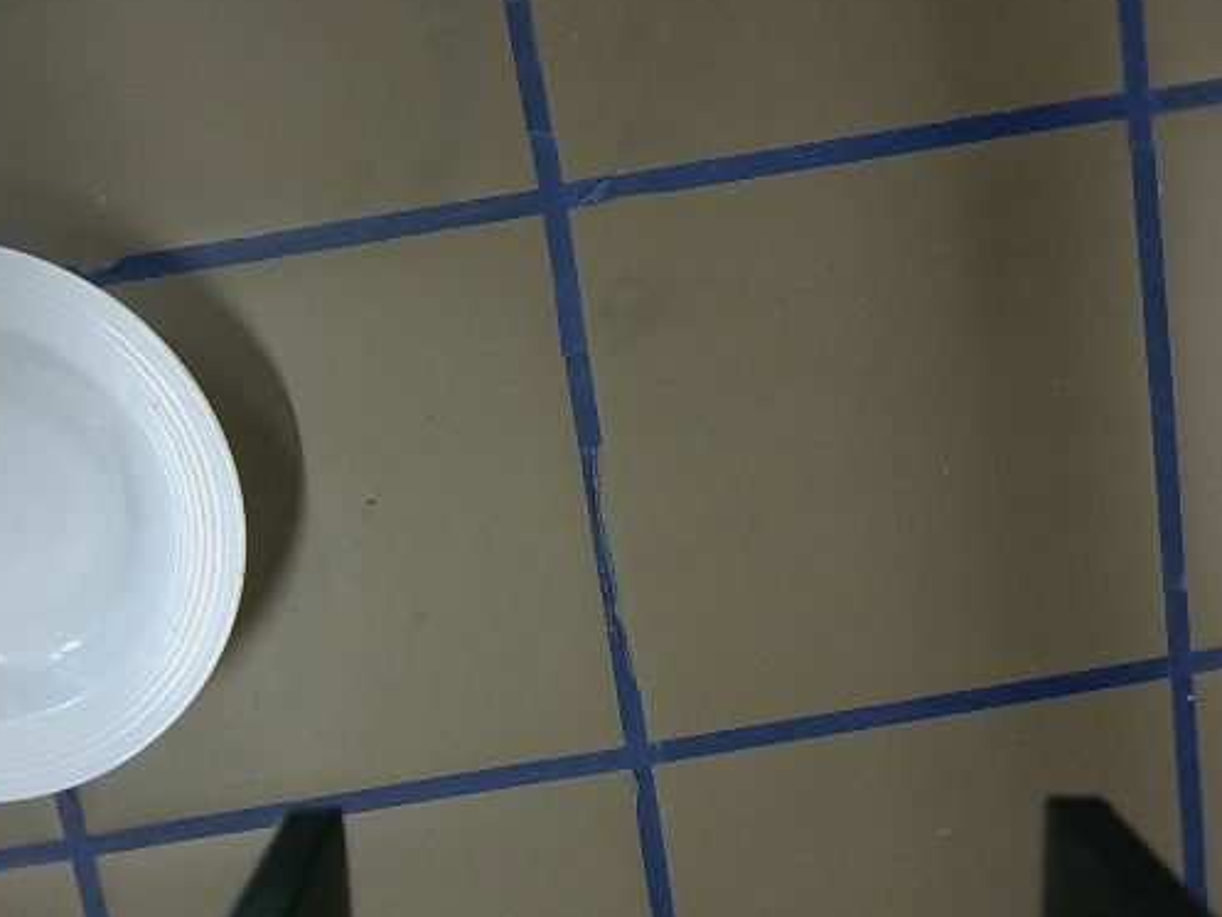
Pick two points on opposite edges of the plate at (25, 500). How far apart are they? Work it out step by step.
Physical size ~ 21.6 cm
Opposite edges: (28, 256), (28, 795)
Apparent size = 795 - 256 = 539 px
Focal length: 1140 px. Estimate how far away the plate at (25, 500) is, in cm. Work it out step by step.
Distance from the camera = focal length * physical size / apparent size = 1140 * 21.6 / 539 = 45.7 cm
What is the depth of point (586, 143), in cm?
45.9
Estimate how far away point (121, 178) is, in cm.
45.6
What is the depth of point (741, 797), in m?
0.505
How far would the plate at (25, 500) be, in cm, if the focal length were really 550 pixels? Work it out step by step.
Distance from the camera = focal length * physical size / apparent size = 550 * 21.6 / 539 = 22.0 cm
